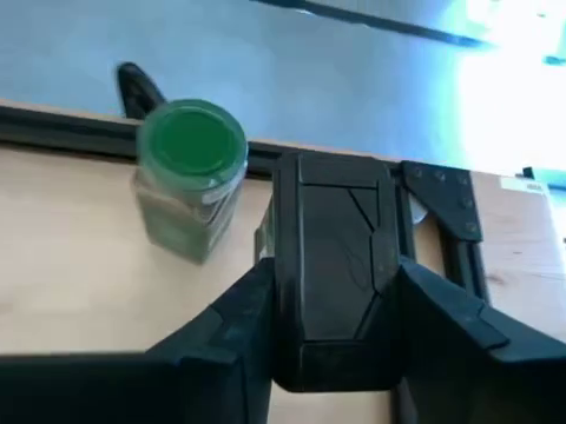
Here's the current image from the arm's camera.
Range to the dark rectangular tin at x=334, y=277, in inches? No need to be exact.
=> 4
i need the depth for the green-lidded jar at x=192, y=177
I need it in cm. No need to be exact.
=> 16
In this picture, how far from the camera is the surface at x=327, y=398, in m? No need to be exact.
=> 0.24
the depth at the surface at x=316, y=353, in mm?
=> 83
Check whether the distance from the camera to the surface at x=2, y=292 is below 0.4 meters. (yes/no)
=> Yes.
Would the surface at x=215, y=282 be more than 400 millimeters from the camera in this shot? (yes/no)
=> No.
